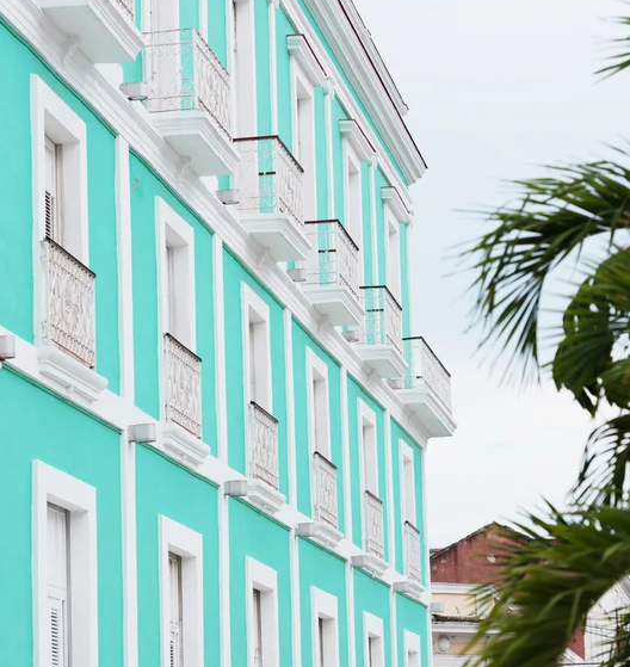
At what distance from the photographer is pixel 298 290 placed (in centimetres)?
3183

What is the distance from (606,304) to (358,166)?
2621cm

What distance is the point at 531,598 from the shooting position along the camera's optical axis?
35.4ft

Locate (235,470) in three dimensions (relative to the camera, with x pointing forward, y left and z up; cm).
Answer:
(2729, 84, -146)

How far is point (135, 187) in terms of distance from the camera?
78.5 feet

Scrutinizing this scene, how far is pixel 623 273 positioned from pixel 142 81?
13.2 m

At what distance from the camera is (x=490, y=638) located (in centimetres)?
1076

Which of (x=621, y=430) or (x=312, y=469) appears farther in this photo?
(x=312, y=469)

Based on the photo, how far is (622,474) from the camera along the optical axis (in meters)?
12.7

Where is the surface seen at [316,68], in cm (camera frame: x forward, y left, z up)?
(3439, -2, 355)

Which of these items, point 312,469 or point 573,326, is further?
point 312,469

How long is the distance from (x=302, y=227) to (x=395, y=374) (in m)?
7.45

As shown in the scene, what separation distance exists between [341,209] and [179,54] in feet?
38.5

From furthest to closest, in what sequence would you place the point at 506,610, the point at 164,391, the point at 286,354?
1. the point at 286,354
2. the point at 164,391
3. the point at 506,610

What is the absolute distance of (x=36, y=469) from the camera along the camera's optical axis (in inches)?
776

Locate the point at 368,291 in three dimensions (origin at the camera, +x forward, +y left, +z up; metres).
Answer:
(36.78, -0.76, 0.60)

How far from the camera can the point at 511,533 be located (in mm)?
11908

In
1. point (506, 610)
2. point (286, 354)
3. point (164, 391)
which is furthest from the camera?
point (286, 354)

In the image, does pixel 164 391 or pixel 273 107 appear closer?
pixel 164 391

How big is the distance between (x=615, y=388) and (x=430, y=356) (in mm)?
29206

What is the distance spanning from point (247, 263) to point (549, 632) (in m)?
18.4

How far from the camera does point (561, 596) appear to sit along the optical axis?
10603mm

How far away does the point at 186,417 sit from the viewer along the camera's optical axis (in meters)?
24.8
